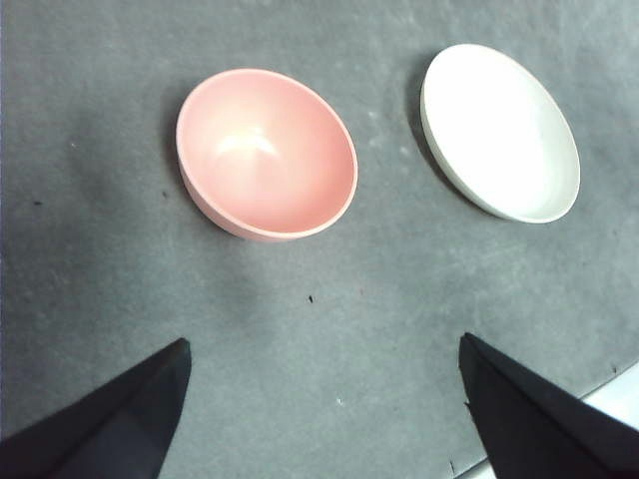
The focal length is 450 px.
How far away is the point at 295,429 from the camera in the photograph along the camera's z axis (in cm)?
29.3

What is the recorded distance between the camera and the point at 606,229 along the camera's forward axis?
519 mm

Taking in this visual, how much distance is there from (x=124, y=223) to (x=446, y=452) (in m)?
0.277

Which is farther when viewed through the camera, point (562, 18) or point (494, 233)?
point (562, 18)

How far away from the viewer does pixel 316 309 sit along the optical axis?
0.328 meters

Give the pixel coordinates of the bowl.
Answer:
(268, 152)

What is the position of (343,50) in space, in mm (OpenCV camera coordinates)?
(16, -180, 431)

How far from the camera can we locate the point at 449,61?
46.6 centimetres

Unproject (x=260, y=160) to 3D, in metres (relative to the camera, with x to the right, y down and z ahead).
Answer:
(-0.051, -0.061, 0.343)

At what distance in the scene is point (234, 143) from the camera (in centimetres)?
33.4

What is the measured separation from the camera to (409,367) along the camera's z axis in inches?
13.60

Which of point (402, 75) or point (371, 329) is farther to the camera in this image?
point (402, 75)

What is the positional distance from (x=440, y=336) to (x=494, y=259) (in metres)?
0.104

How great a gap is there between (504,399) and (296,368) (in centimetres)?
22.6

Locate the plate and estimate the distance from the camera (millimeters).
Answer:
(500,130), 494 millimeters

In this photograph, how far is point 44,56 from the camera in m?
0.305

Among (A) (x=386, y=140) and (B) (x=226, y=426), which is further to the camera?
(A) (x=386, y=140)

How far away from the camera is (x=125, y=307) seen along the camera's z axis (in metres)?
0.274

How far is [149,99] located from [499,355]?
30.6cm
